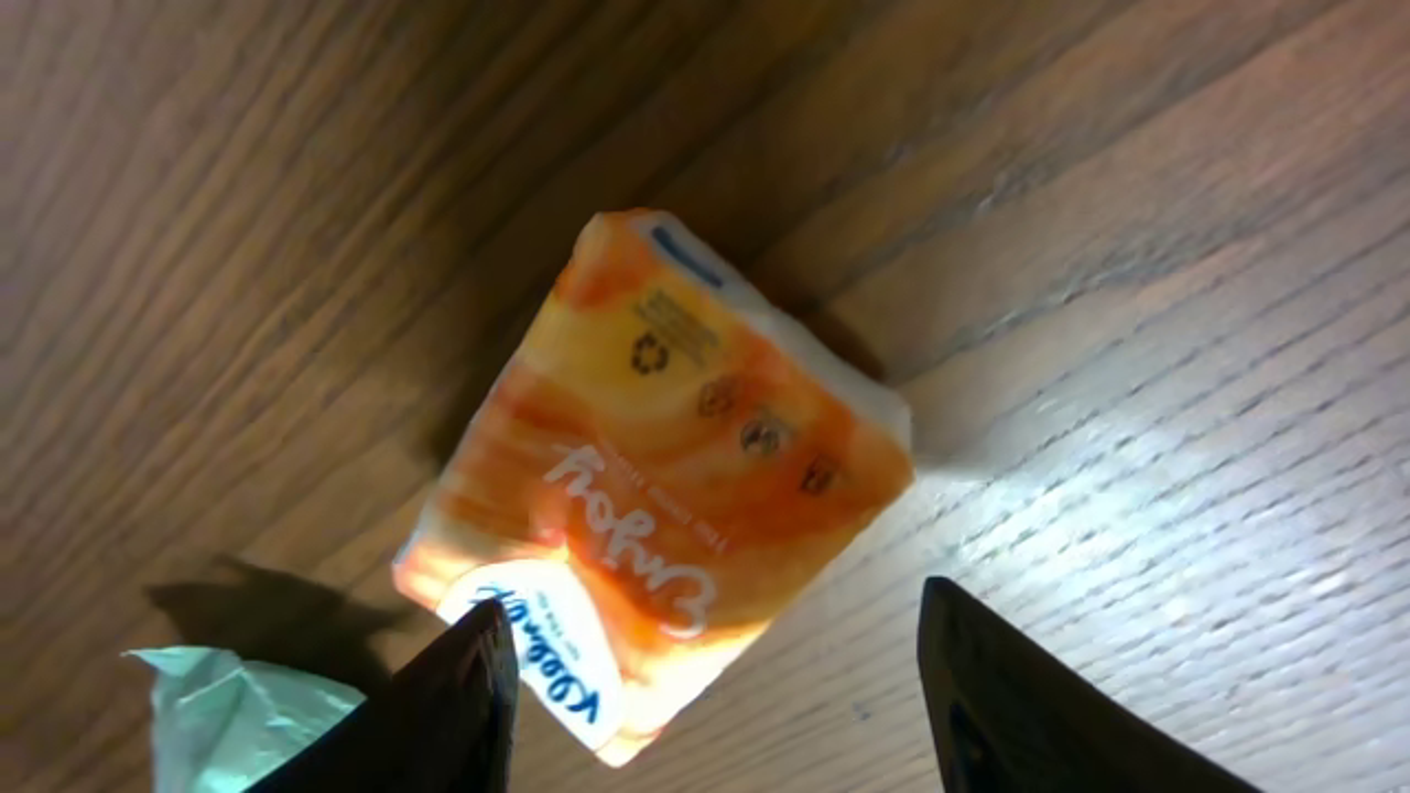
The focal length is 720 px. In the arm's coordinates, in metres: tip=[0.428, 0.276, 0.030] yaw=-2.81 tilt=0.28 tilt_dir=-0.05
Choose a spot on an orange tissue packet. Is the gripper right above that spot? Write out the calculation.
Orange tissue packet: pixel (659, 476)
Going straight down, the gripper lands at: (702, 643)
Gap right in the image: about -0.007 m
Gap up in the image: about 0.023 m
Image right, in the arm's axes = (cos(yaw), sin(yaw)) = (cos(-2.81), sin(-2.81)) = (-0.946, -0.326)
Image up, in the arm's axes = (-sin(yaw), cos(yaw)) = (0.326, -0.946)
Move = gap right * image right + gap up * image up = -0.007 * (-0.946, -0.326) + 0.023 * (0.326, -0.946) = (0.014, -0.019) m
New position = tip + move = (0.428, 0.276) + (0.014, -0.019) = (0.442, 0.257) m
Distance to move = sqrt(0.014^2 + (-0.019)^2) = 0.024 m
Lined up (within 0.02 m)? 0.024 >= 0.02, so no
